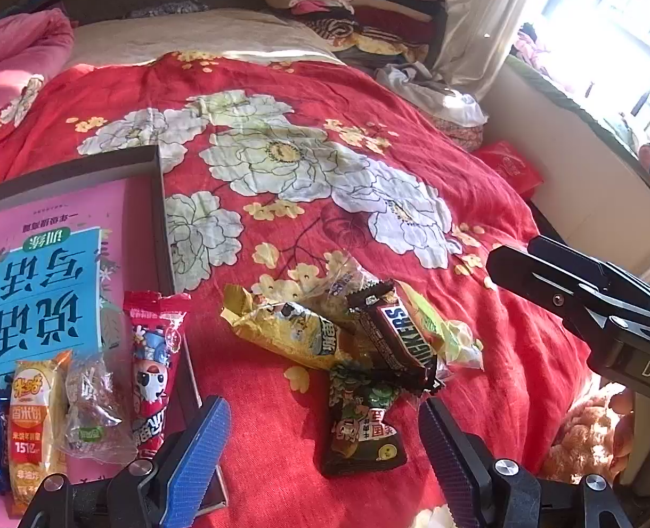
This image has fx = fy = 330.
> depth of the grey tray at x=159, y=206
0.241 m
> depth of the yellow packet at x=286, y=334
0.197 m
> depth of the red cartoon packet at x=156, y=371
0.140 m
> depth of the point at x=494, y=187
0.403 m
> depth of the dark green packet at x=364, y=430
0.168 m
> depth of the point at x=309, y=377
0.206 m
